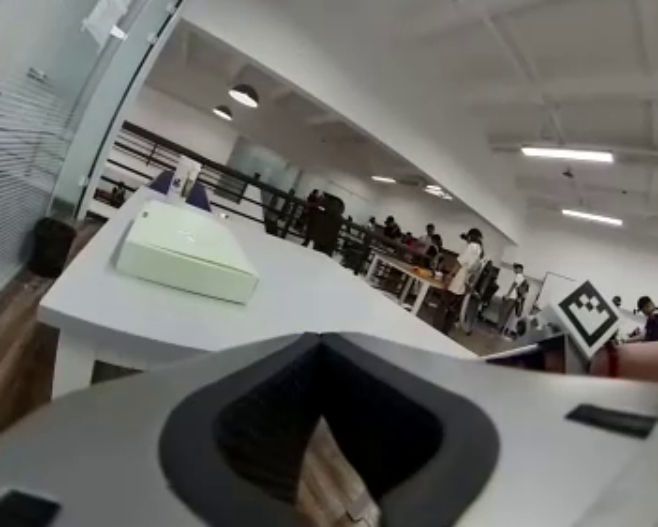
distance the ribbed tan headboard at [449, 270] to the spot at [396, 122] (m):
not in frame
